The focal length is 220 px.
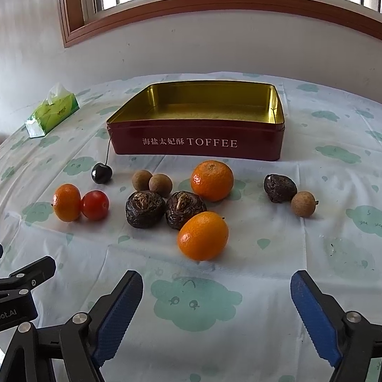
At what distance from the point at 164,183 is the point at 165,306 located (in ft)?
0.38

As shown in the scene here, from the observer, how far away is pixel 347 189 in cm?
20.7

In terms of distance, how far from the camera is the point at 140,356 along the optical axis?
0.12 meters

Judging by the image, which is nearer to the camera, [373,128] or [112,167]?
[112,167]

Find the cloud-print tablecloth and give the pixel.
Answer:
[377, 257]

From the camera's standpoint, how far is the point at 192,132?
0.25 meters

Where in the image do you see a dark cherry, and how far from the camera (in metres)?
(102, 173), 0.251 metres

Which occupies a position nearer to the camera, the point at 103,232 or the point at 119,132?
the point at 103,232

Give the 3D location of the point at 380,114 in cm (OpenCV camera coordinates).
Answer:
(48.1, -22.1, 38.0)

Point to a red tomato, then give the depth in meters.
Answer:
(95, 205), 0.207 meters

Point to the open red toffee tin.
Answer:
(197,143)

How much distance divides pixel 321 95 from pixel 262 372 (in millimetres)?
575

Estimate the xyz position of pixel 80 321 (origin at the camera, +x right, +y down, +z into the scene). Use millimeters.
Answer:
(-45, 49, 66)

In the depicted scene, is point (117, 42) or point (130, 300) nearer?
point (130, 300)

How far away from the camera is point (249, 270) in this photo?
15.8cm

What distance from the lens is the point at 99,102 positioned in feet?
1.75

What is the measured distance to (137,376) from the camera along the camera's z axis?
0.351 ft

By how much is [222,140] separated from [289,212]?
0.11 m

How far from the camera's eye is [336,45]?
46.5cm

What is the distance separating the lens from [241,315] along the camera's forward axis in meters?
0.13

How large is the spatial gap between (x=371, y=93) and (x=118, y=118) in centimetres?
78.8
